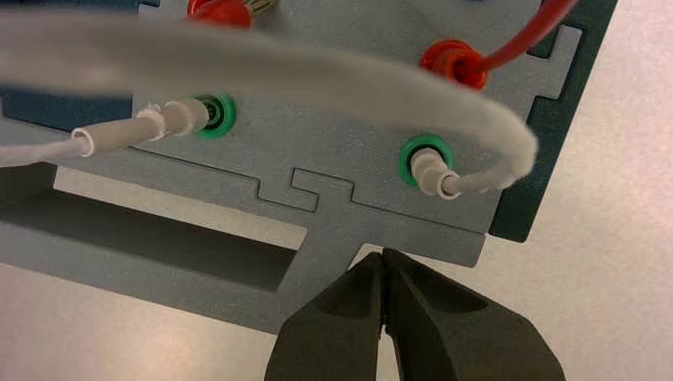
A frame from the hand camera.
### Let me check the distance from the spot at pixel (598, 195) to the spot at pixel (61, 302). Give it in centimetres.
30 cm

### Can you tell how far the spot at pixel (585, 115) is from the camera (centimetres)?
18 cm

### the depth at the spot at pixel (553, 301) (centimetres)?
20 cm

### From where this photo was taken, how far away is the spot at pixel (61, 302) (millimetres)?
255 mm

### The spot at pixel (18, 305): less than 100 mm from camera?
no

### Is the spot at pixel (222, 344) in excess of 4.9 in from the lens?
yes

